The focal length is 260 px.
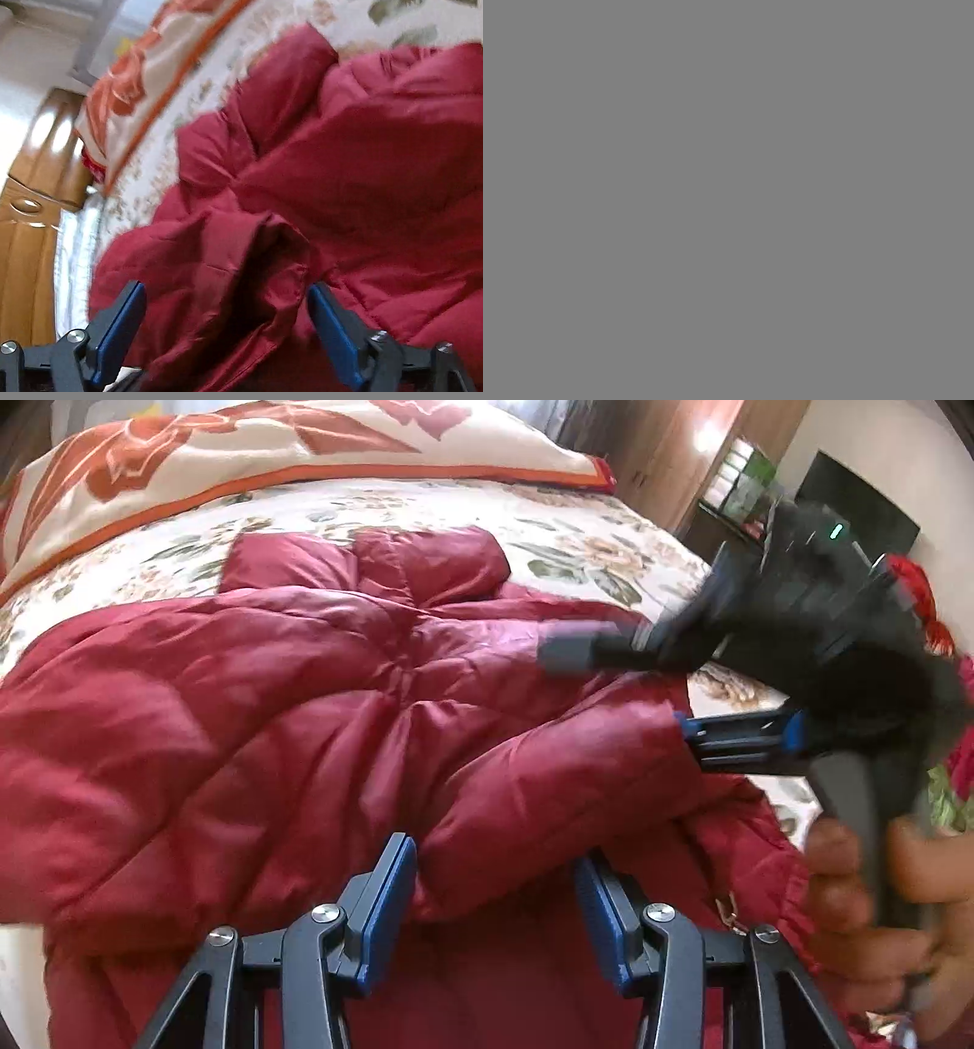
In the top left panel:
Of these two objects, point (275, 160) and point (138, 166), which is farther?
point (138, 166)

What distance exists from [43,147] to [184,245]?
149.1 cm

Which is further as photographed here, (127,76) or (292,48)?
(127,76)

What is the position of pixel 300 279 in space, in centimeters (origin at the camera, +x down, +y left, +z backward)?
(3.8, -2.8, -11.2)

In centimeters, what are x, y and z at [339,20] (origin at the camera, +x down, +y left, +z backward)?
(-22.0, -12.5, -25.0)

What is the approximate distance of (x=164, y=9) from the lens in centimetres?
66.5

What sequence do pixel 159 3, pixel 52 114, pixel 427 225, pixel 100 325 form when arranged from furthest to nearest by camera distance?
pixel 52 114 > pixel 159 3 > pixel 427 225 > pixel 100 325

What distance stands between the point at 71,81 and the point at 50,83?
15.3cm

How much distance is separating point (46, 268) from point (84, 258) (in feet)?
1.24

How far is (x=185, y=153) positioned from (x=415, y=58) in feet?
0.90

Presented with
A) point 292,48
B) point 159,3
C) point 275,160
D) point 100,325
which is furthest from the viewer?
point 159,3

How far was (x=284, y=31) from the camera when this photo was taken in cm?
33.6

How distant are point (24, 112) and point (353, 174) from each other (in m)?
1.78

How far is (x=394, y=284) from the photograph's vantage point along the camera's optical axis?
0.11 m

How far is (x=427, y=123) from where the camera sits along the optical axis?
9.6 cm

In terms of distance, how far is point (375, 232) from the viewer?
0.418 ft

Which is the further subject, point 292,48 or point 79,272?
point 79,272

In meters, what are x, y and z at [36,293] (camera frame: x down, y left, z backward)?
(0.423, 0.919, -0.826)

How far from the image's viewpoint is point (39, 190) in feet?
3.37

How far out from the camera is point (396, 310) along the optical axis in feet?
0.32

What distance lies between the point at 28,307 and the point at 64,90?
1356 millimetres

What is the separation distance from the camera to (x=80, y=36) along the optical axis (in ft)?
4.91

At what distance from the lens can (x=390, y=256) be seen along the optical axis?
117 millimetres
